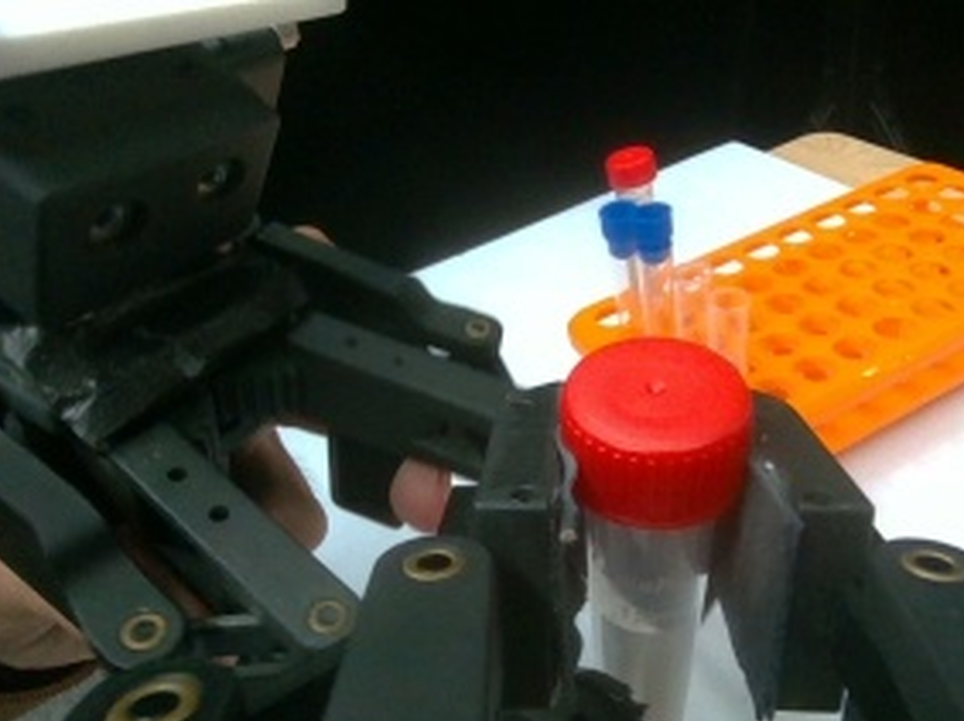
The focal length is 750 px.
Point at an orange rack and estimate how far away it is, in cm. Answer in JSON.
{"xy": [931, 271], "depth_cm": 34.9}
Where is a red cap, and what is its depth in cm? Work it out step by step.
Location: (654, 415)
Edges: (562, 433), (750, 433)
Size in the image = 750 − 562 = 188 px
Actual size ≈ 2.2 cm
Depth = focal length × actual size ÷ size in the image = 750 × 2.2 ÷ 188 = 8.8 cm
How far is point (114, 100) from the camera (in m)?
0.097
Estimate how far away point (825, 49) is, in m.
1.423
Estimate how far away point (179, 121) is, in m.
0.101
